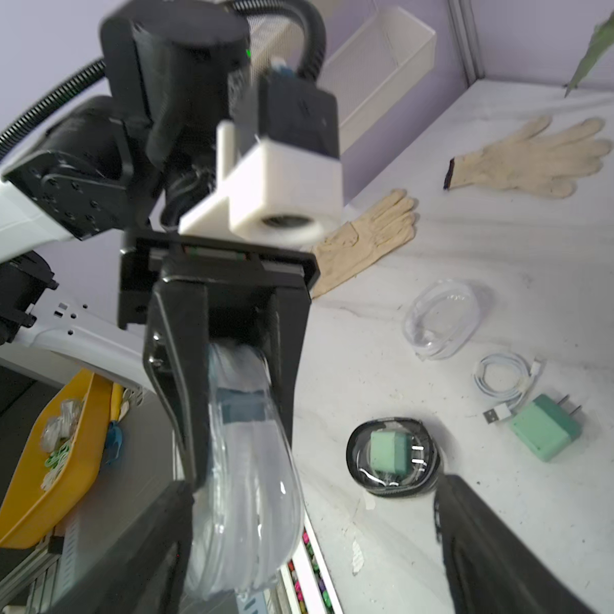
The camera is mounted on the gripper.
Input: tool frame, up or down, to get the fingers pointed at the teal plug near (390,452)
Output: down
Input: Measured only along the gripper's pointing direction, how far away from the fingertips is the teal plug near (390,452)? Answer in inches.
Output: approximately 8.5 in
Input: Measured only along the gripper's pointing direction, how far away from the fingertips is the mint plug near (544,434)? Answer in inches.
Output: approximately 7.0 in
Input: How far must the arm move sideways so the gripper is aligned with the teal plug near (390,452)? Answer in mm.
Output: right: 89 mm
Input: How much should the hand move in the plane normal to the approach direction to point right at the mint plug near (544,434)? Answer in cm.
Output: right: 22.1 cm, down: 16.5 cm
